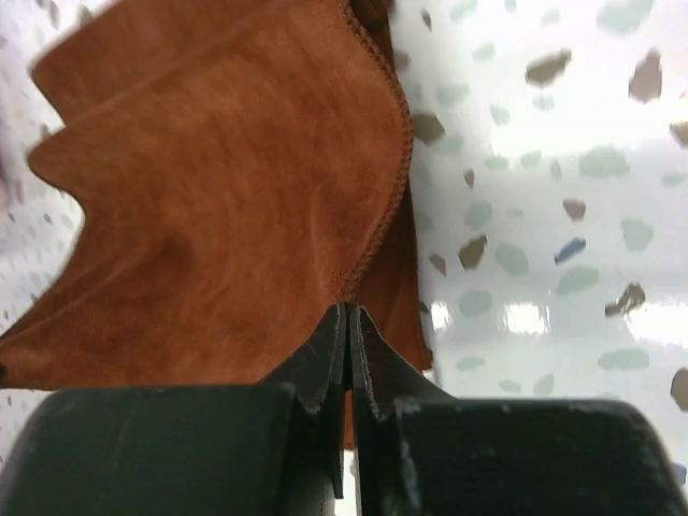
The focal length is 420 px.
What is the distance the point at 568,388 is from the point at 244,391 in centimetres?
22.3

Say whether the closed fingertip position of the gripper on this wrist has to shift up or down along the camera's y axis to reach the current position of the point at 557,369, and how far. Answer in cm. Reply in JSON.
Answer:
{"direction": "down", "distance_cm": 3.6}

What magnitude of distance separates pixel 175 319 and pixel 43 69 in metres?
0.23

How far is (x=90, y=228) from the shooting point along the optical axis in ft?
1.08

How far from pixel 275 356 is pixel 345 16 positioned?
0.624 ft

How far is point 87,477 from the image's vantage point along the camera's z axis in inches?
1.16

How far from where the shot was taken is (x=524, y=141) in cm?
20.2

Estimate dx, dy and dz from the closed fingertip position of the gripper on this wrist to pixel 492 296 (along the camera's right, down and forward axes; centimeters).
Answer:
(7.6, -0.1, 7.4)

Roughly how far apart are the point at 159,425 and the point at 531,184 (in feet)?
0.68

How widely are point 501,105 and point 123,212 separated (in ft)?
0.91

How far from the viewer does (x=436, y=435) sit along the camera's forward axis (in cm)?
3.1

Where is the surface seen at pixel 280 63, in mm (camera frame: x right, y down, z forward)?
(-41, -114, 238)

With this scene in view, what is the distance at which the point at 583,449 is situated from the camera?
31 mm

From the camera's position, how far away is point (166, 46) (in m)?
0.28

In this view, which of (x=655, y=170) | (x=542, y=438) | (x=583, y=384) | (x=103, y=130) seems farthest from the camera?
(x=103, y=130)

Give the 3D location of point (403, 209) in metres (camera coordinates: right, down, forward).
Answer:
(0.028, -0.031, 0.233)

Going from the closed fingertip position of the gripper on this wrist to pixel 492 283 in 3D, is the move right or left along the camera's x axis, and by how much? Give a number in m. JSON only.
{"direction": "right", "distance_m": 0.075}

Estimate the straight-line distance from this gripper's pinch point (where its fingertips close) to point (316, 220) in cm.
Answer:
10.1

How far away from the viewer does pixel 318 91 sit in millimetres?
229

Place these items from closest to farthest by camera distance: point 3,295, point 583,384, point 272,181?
1. point 583,384
2. point 272,181
3. point 3,295

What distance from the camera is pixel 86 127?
31.7cm

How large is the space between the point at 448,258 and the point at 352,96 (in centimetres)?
10.0

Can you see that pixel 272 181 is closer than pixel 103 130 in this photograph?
Yes

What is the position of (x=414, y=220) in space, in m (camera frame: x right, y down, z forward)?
(0.034, -0.024, 0.235)

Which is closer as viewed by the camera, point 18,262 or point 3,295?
point 18,262

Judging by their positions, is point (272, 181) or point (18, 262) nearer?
point (272, 181)

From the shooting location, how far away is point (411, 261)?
23.8 centimetres
